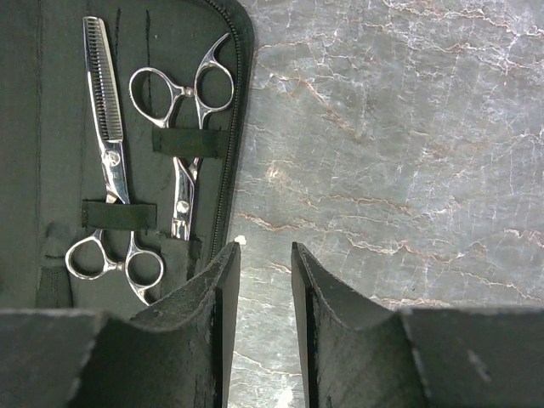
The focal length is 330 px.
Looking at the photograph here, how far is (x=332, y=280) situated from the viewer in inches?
3.97

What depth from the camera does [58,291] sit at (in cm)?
20.6

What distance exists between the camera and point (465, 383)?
0.100ft

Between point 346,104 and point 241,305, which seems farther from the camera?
point 241,305

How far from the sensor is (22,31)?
0.559 ft

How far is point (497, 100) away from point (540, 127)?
3.8cm

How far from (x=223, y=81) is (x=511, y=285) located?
0.254 m

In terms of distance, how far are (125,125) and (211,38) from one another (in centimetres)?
6.8

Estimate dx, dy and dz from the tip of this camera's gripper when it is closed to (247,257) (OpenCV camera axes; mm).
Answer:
(-13, 14, 68)

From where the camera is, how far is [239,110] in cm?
19.1

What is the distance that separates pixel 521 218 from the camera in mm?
236

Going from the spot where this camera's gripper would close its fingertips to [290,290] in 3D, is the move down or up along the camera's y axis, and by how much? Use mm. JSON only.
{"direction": "down", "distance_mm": 37}

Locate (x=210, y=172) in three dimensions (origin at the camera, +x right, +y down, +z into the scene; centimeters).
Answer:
(-3.6, -1.9, 20.0)

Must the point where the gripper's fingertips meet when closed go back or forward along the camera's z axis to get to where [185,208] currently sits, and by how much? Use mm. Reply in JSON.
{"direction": "forward", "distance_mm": 55}

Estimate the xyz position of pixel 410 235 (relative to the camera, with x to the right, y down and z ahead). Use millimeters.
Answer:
(96, 21, 228)

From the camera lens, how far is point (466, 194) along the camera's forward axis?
225 mm

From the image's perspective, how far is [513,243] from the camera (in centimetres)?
24.0

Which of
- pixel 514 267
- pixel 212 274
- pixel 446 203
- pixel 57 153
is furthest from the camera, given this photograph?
pixel 514 267

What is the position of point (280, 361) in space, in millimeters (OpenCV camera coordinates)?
(7, 114, 240)

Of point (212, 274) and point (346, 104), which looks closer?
point (212, 274)

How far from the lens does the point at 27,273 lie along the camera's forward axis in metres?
0.202

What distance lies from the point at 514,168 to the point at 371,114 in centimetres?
11.2

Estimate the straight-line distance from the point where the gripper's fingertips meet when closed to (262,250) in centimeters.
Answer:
6.9

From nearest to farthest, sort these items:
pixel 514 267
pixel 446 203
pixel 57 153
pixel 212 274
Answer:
pixel 212 274 < pixel 57 153 < pixel 446 203 < pixel 514 267

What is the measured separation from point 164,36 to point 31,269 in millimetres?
160

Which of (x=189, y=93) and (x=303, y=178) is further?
(x=303, y=178)

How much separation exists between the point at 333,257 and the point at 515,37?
0.177 metres
